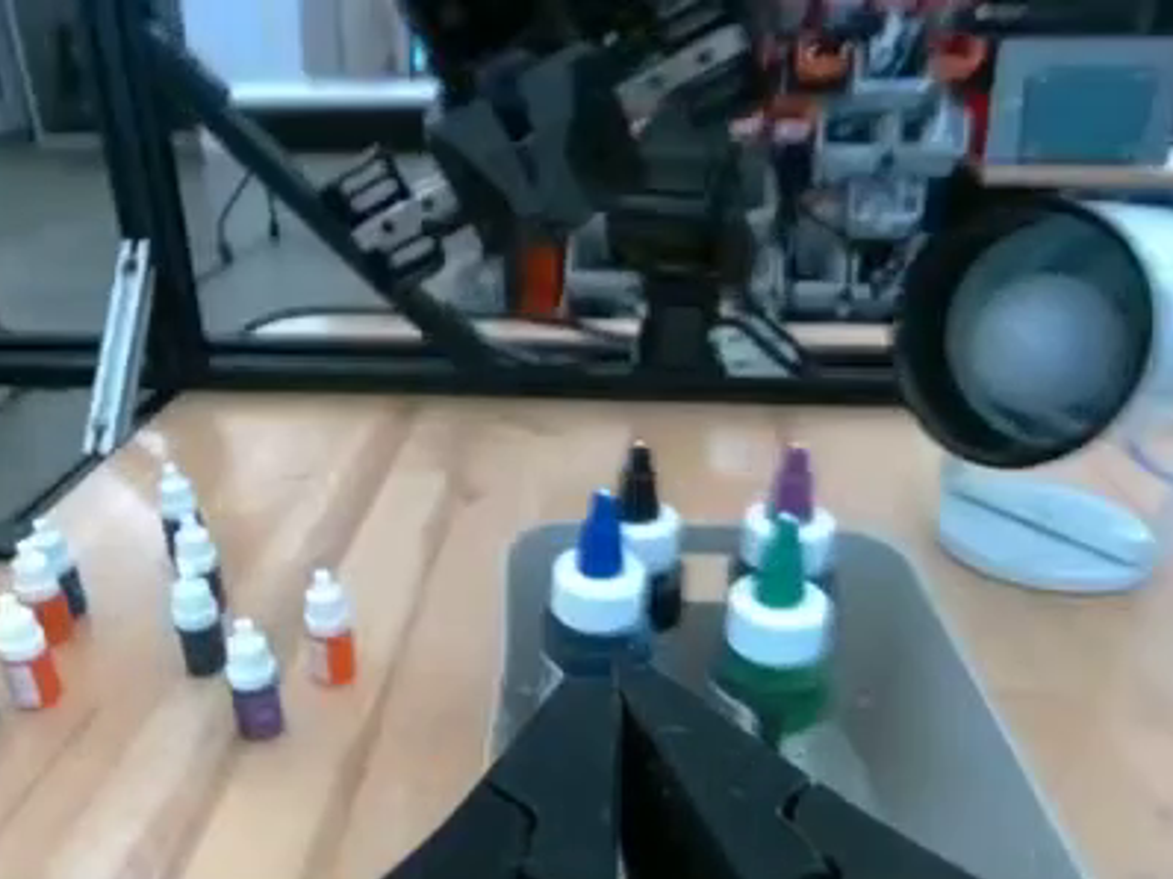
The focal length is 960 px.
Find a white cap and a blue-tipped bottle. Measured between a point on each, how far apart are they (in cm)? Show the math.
White cap: pixel (773, 635), depth ≈ 26.3 cm
Blue-tipped bottle: pixel (596, 632), depth ≈ 27.8 cm
Difference across the image ≈ 4.8 cm
Depth difference = 27.8 - 26.3 = 1.5 cm
Straight-line distance = sqrt(difference across the image^2 + depth difference^2) = sqrt(4.8^2 + 1.5^2) = 5.0 cm
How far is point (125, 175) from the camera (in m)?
0.62
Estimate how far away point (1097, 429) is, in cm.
37.3
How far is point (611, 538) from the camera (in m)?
0.28
